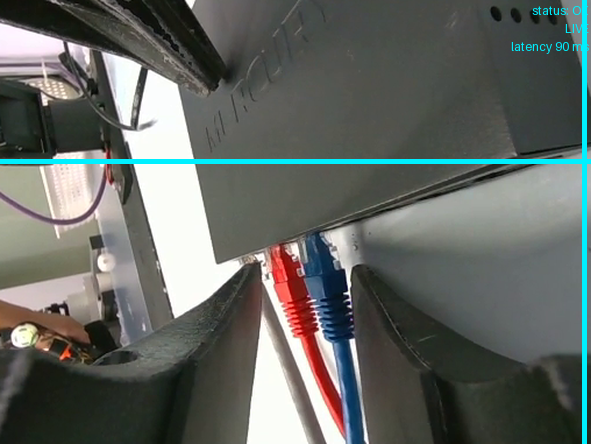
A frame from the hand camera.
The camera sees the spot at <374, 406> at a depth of 9.7 cm.
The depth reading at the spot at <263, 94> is 14.4 cm.
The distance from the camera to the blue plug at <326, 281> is 14.9 cm.
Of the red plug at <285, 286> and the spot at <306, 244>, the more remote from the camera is the red plug at <285, 286>.
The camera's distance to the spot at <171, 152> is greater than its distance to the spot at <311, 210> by 22.2 cm.
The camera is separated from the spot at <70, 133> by 53.8 cm.
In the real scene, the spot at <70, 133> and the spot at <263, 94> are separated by 47.3 cm, point to point.
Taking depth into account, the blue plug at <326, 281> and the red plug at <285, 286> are 2.9 cm apart.
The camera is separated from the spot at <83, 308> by 115.8 cm.
